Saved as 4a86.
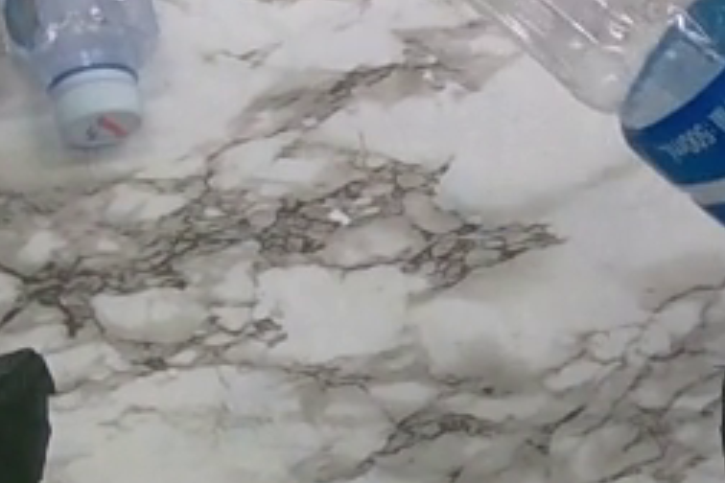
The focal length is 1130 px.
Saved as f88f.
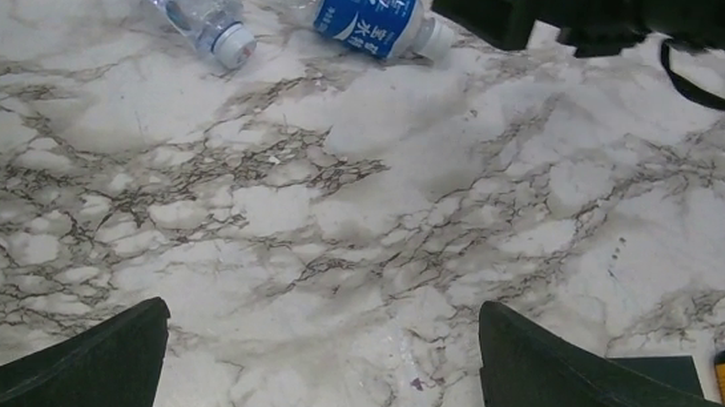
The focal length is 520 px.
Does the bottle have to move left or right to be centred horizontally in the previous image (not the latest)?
Right
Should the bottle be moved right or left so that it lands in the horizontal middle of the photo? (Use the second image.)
Right
